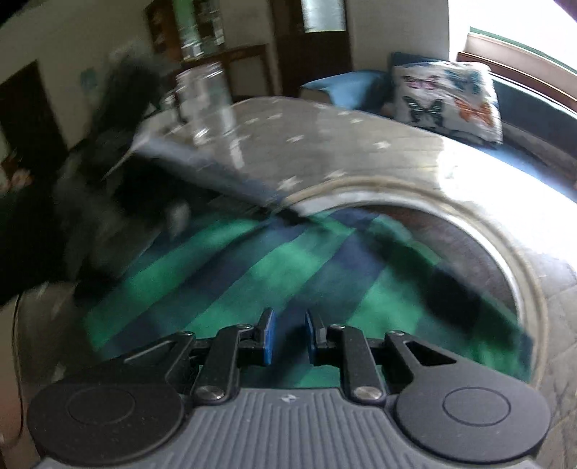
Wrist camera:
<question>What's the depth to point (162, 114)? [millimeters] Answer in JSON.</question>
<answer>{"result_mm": 3485}</answer>
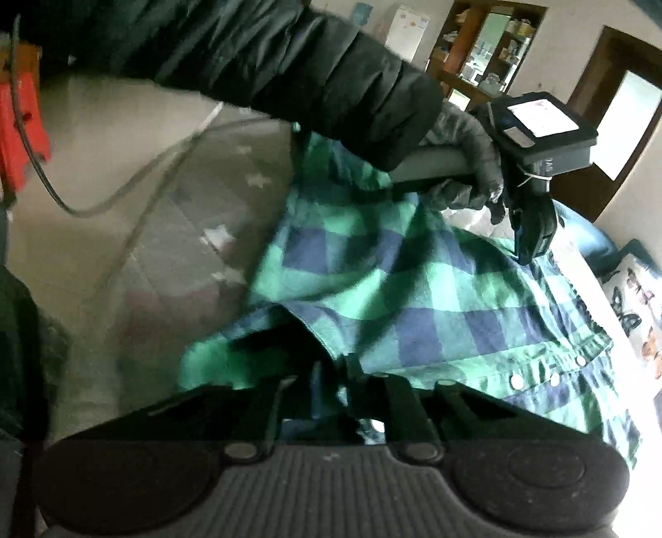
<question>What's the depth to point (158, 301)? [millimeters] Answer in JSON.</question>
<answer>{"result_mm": 181}</answer>
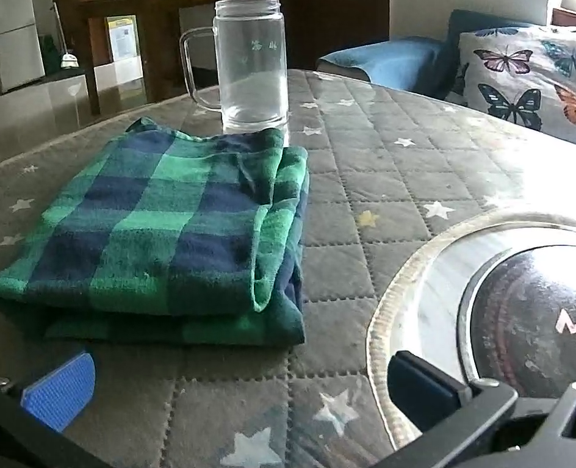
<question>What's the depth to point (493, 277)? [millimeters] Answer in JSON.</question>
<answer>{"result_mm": 283}</answer>
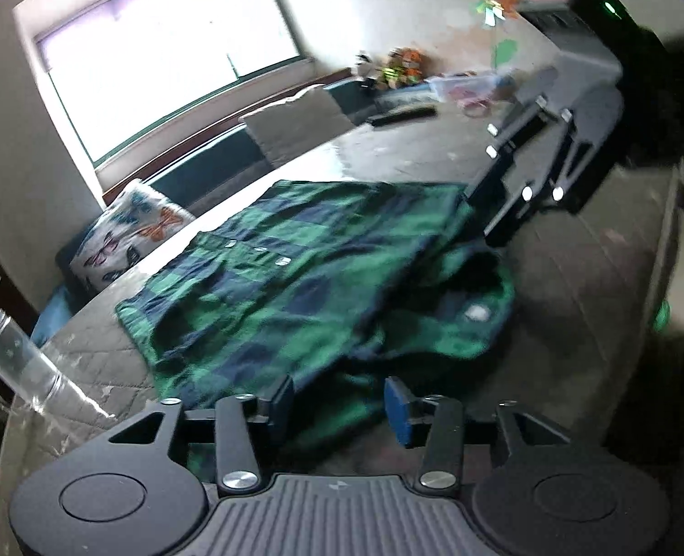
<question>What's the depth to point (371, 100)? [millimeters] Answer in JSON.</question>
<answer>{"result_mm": 2201}</answer>
